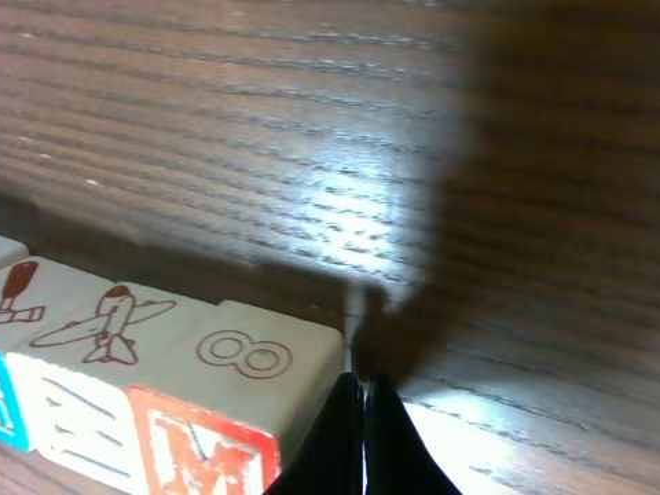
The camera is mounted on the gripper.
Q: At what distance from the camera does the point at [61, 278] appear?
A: It's about 11.4 centimetres away.
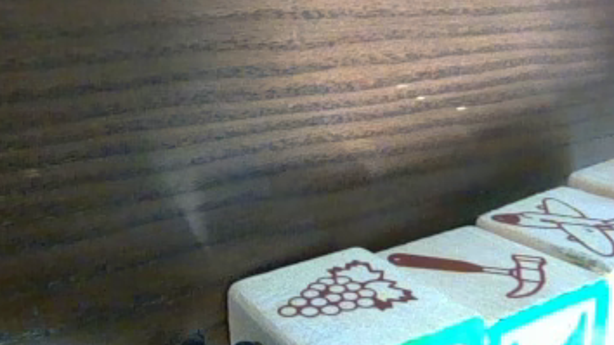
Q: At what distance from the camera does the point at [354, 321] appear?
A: It's about 8.9 centimetres away.
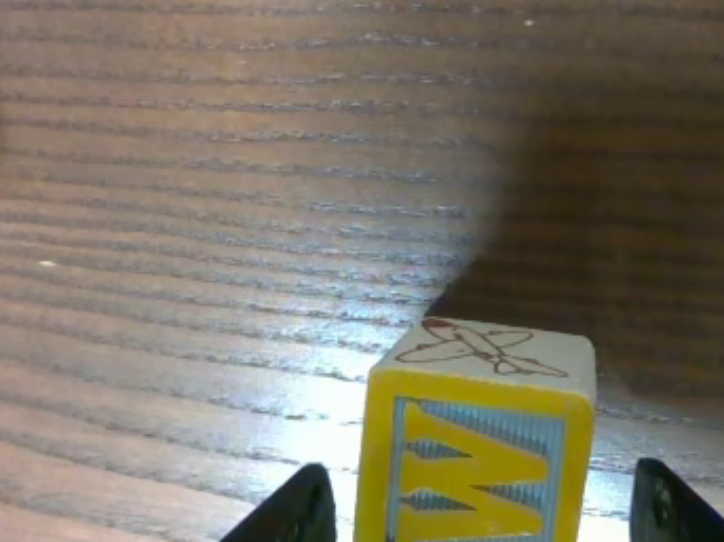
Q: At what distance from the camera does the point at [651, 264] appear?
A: It's about 10.5 centimetres away.
